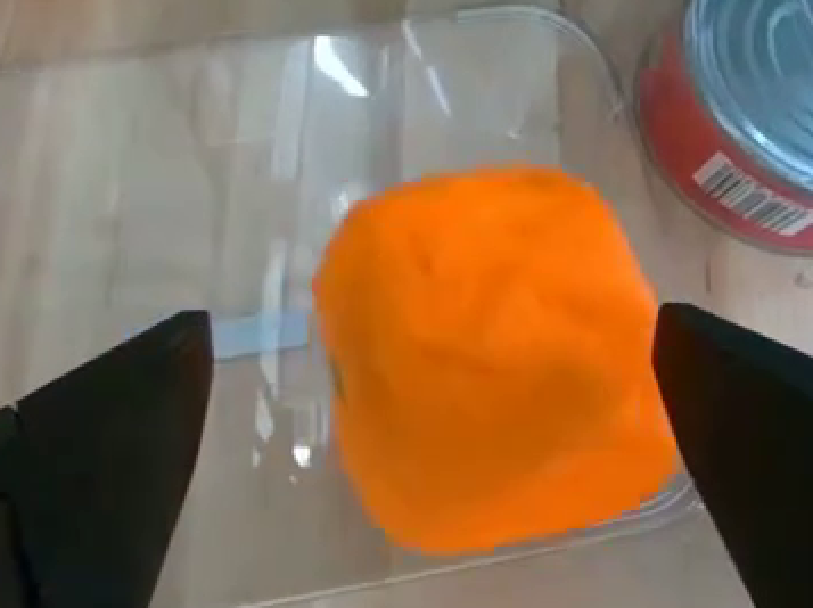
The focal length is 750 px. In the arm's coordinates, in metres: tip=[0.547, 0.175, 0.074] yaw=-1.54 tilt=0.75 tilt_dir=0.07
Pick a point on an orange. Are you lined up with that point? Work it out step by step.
Orange: at (497, 354)
Going straight down, the gripper lands at: (445, 378)
Gap right in the image: about 0.008 m
Gap up in the image: about 0.004 m
Image right, in the arm's axes = (cos(yaw), sin(yaw)) = (cos(-1.54), sin(-1.54)) = (0.031, -1.000)
Image up, in the arm's axes = (-sin(yaw), cos(yaw)) = (1.000, 0.031)
Move = gap right * image right + gap up * image up = 0.008 * (0.031, -1.000) + 0.004 * (1.000, 0.031) = (0.004, -0.008) m
New position = tip + move = (0.547, 0.175) + (0.004, -0.008) = (0.551, 0.167) m
Distance to move = sqrt(0.004^2 + (-0.008)^2) = 0.009 m
Lined up (within 0.02 m)? 0.009 < 0.02, so yes
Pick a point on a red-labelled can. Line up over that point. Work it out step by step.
Red-labelled can: at (750, 69)
Going straight down, the gripper lands at: (445, 378)
Gap right in the image: about 0.082 m
Gap up in the image: about 0.086 m
Image right, in the arm's axes = (cos(yaw), sin(yaw)) = (cos(-1.54), sin(-1.54)) = (0.031, -1.000)
Image up, in the arm's axes = (-sin(yaw), cos(yaw)) = (1.000, 0.031)
Move = gap right * image right + gap up * image up = 0.082 * (0.031, -1.000) + 0.086 * (1.000, 0.031) = (0.089, -0.079) m
New position = tip + move = (0.547, 0.175) + (0.089, -0.079) = (0.636, 0.096) m
Distance to move = sqrt(0.089^2 + (-0.079)^2) = 0.119 m
Lined up before the move (within 0.02 m)? 0.119 >= 0.02, so no
